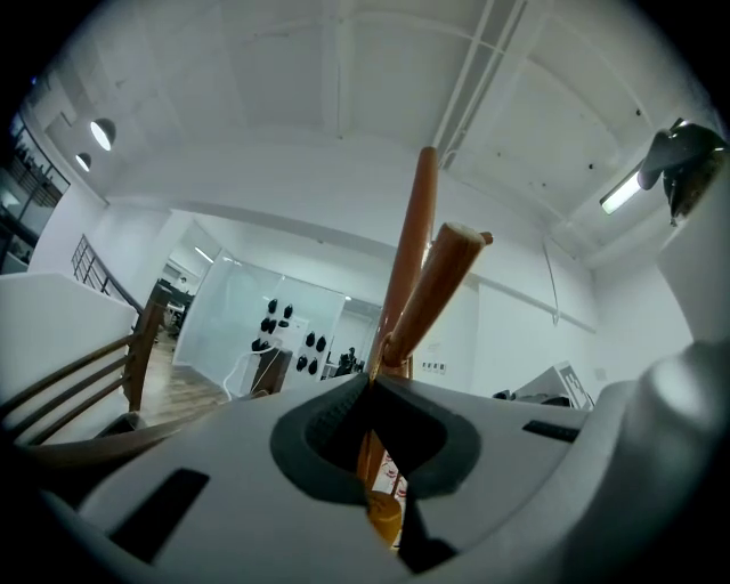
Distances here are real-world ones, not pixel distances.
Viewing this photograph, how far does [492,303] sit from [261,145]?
9.796 feet

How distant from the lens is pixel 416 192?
0.561 ft

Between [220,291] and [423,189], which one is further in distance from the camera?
[220,291]

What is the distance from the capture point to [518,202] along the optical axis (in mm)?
1575

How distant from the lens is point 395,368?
0.390 ft

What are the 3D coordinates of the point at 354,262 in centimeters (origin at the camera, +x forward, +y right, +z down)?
(308.0, -23.5, -48.9)

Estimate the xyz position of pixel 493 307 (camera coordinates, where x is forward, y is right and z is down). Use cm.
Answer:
(117.4, 98.9, 13.8)

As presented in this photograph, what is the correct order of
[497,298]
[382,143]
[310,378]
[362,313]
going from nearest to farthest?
1. [497,298]
2. [382,143]
3. [310,378]
4. [362,313]

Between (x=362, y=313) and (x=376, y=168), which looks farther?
(x=362, y=313)

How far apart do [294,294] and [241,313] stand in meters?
1.111

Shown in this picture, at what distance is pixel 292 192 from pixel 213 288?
111.98 inches

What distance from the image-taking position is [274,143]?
157.0 centimetres

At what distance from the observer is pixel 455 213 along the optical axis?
4.626 feet

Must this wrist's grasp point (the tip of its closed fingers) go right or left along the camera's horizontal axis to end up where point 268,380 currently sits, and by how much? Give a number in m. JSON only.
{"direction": "left", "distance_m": 0.613}

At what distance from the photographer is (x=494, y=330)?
1113mm

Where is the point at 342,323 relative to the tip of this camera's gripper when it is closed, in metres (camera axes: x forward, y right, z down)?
(4.627, -0.691, 0.885)

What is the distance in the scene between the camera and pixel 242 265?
3.116 metres

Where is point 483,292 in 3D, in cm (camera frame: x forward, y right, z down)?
(120.8, 91.1, 2.1)

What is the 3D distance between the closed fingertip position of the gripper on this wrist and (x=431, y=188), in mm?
189

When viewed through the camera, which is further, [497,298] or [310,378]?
[310,378]

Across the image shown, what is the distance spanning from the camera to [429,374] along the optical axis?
1.547m

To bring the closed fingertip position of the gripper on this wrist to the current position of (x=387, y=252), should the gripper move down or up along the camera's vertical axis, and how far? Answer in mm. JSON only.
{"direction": "up", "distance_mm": 337}

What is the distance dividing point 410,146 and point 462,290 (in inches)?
68.36

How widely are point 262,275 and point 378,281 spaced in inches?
88.84

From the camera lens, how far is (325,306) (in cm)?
303.3

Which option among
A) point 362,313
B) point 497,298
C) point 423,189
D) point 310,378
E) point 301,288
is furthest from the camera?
point 362,313

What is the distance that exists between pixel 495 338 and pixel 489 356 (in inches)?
5.88
